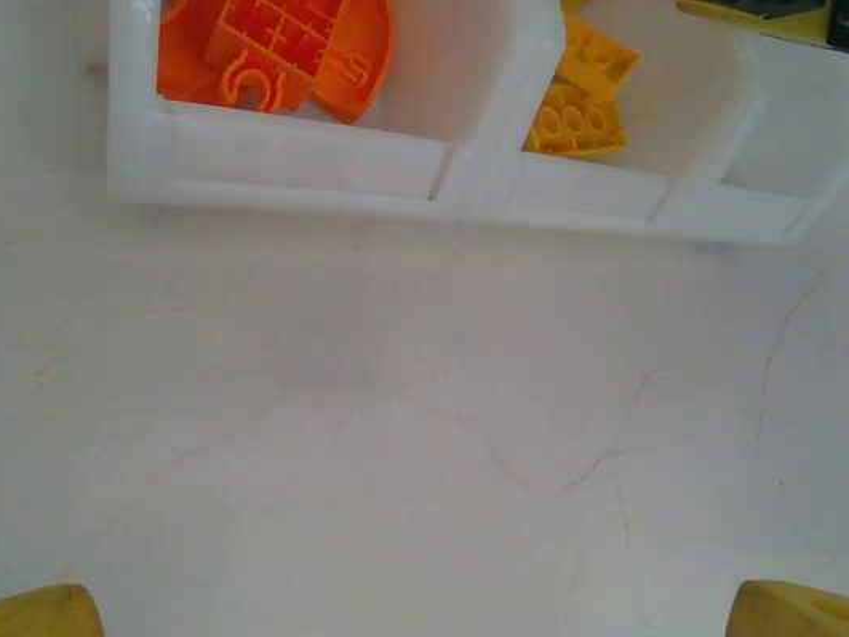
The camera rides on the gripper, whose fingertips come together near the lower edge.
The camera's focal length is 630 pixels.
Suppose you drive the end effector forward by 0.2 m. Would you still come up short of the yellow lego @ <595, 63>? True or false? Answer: true
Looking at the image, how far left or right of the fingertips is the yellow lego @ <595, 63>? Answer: 0.08 m to the right
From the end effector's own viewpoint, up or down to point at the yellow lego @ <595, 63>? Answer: up
